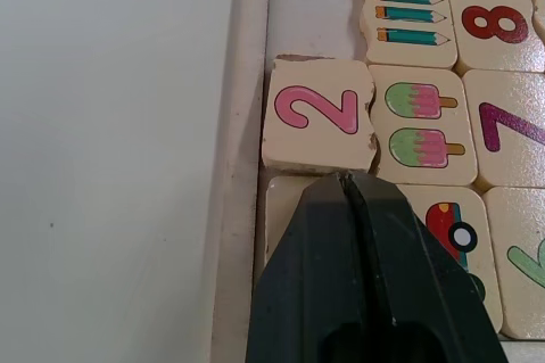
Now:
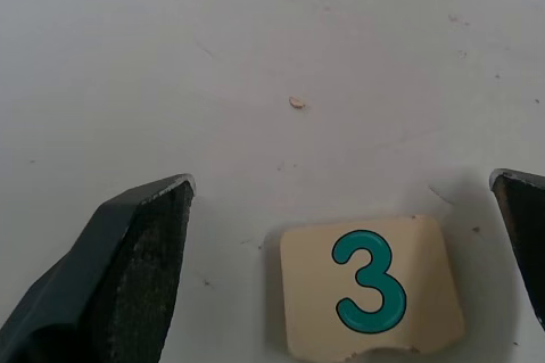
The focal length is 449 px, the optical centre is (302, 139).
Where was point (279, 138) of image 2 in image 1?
out of view
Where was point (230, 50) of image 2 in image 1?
out of view
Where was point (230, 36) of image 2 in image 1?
out of view
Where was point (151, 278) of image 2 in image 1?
on the gripper
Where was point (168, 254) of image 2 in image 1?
on the gripper
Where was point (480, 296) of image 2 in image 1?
out of view
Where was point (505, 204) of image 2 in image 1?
on the gripper
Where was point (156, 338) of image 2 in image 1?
on the gripper
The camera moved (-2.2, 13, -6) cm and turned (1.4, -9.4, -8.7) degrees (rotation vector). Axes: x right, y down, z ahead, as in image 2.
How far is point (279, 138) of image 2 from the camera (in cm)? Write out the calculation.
Same point in image 1: out of view, so can't triangulate
Depth by eye ≈ 11.3 cm
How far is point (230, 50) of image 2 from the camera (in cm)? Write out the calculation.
Same point in image 1: out of view, so can't triangulate
Depth by eye ≈ 12.4 cm
